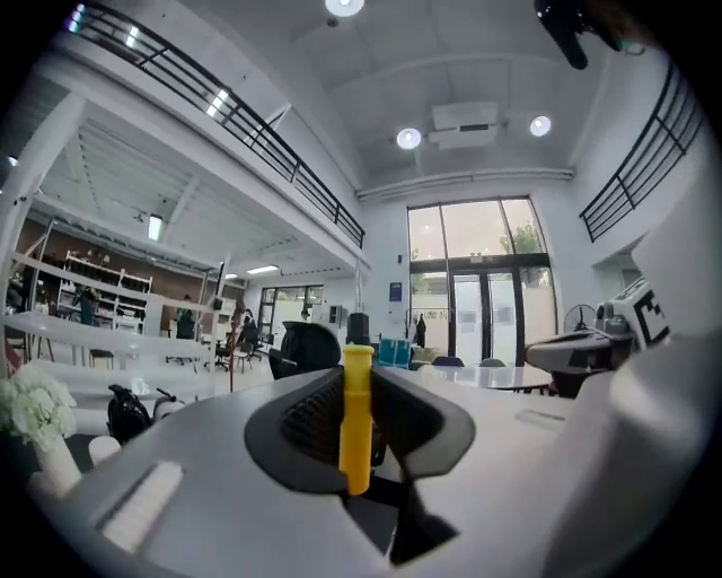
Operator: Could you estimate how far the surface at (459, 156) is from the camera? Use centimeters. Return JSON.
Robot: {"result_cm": 368}
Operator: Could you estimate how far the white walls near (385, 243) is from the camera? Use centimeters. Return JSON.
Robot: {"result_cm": 464}
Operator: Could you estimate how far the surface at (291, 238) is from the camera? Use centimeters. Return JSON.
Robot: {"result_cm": 316}
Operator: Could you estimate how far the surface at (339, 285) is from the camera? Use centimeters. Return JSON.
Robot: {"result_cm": 496}
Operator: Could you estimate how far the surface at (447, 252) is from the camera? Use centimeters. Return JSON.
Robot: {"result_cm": 405}
